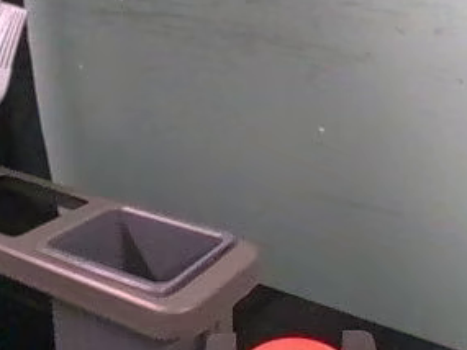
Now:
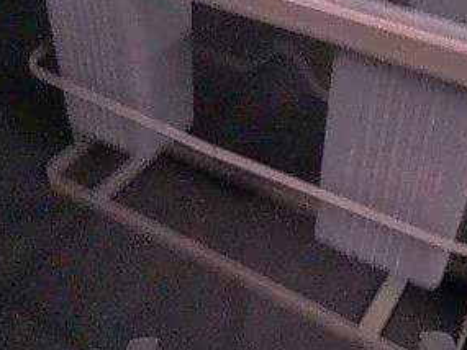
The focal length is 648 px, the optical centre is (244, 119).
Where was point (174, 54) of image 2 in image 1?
out of view
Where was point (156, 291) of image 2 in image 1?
out of view
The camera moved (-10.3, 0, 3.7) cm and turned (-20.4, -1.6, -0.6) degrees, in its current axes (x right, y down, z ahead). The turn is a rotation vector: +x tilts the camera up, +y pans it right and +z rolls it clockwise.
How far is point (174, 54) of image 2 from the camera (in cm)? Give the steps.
Same point in image 1: out of view, so can't triangulate
Depth ≈ 31.8 cm
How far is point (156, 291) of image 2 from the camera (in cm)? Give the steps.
Same point in image 1: out of view, so can't triangulate
Depth ≈ 32.0 cm
